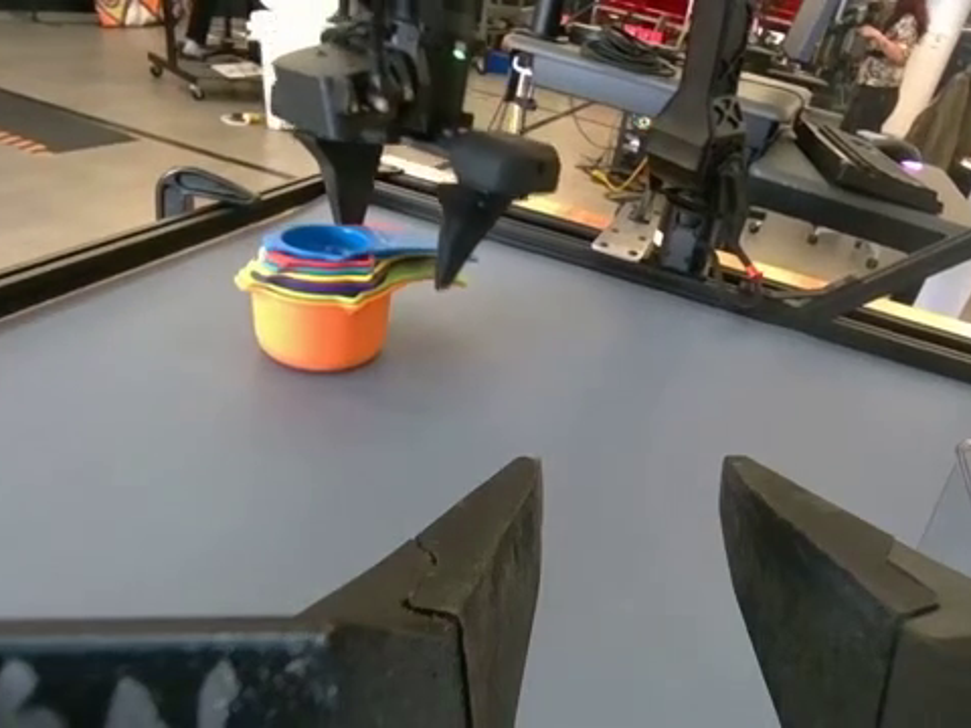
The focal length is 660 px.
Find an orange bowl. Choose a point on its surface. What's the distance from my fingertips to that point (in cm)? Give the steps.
Where the fingertips would meet: at (634, 485), depth ≈ 11.0 cm
Orange bowl: at (322, 336), depth ≈ 39.0 cm
Forward = object depth - fingertip depth = 39.0 - 11.0 = 28.0 cm
Right of the fingertips ≈ -16.0 cm
Down from the fingertips ≈ -3.9 cm
Distance = √(forward² + right² + down²) = √(28.0² + (-16.0)² + (-3.9)²) = 32.5 cm
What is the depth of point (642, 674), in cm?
27.0
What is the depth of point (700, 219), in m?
0.616
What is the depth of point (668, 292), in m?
0.634
